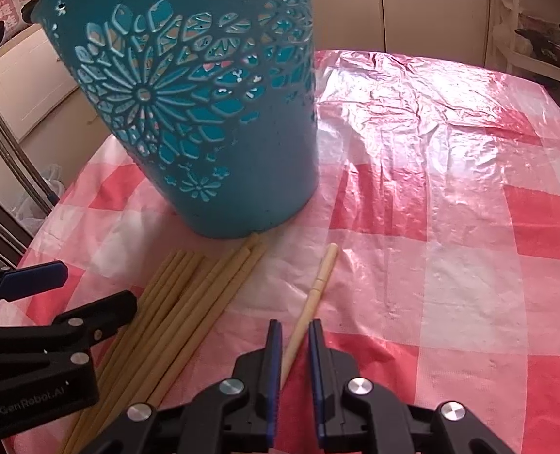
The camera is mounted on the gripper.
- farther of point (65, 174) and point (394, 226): point (65, 174)
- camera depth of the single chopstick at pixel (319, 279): 14 centimeters
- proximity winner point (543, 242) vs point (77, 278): point (543, 242)
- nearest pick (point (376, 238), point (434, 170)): point (376, 238)
